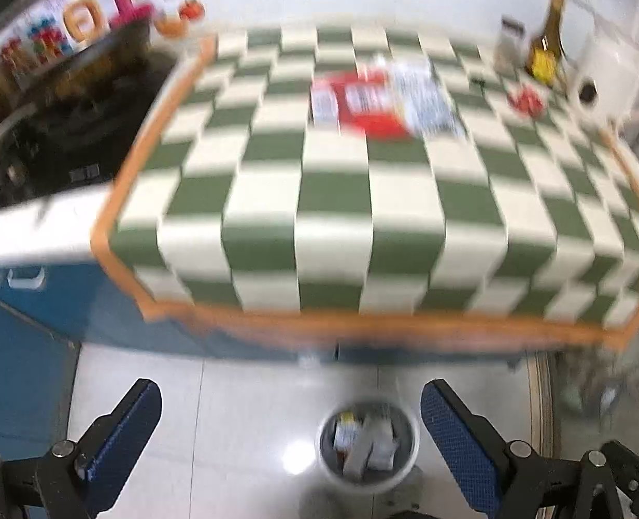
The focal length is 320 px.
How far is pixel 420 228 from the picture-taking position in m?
0.319

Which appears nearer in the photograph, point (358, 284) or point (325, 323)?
point (358, 284)

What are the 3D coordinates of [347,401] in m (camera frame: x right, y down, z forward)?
(0.079, 0.371, 0.785)

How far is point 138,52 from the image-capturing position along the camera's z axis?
40.6 centimetres

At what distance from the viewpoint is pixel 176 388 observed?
0.993 meters

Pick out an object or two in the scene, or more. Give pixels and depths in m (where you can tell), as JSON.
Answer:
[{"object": "white round trash bin", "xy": [368, 448], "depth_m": 0.725}, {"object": "white printed wrapper", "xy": [424, 98], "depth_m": 0.437}, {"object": "green-and-white checkered table", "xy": [339, 207], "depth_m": 0.336}, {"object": "black stove", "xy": [80, 129], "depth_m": 0.426}, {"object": "bottle", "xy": [549, 36]}, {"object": "white jug", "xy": [608, 83]}]

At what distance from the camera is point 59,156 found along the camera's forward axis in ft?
1.481

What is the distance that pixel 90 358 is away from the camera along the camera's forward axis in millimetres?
1045

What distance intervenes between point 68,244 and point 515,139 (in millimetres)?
681

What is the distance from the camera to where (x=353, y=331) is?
18.68 inches

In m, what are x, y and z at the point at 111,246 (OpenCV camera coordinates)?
(-0.258, -0.022, 0.341)

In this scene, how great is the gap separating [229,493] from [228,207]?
94.9 cm

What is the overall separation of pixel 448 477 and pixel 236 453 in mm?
720

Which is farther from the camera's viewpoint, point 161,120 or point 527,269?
point 161,120

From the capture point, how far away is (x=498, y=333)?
464 millimetres

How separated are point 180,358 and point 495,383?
1.165 meters

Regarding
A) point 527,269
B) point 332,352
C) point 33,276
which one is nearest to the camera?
point 527,269

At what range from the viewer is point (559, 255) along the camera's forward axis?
315 millimetres
